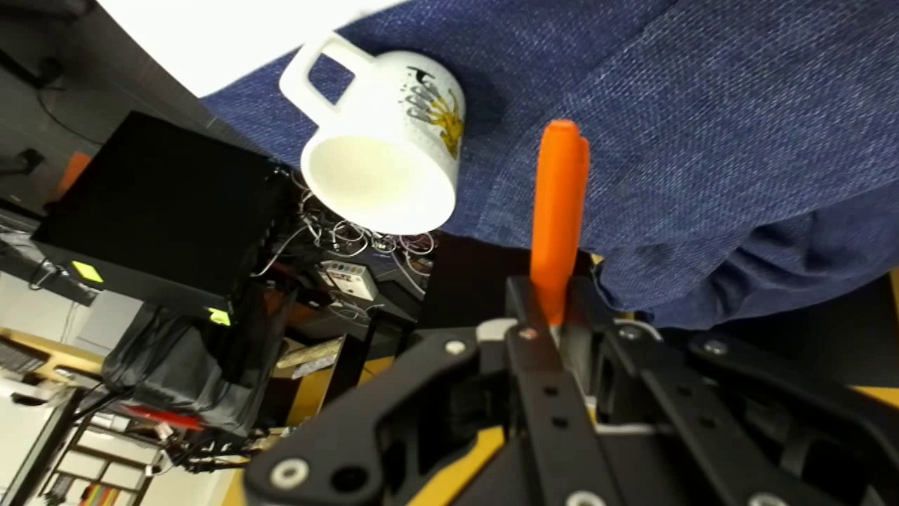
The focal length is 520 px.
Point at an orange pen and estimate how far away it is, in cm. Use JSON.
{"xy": [563, 162], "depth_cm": 14.6}
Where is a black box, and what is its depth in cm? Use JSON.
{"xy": [157, 225], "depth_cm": 147.9}
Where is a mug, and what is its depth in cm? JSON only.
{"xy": [379, 159], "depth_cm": 29.9}
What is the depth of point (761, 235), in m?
0.529
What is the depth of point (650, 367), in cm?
10.7
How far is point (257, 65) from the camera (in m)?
0.355
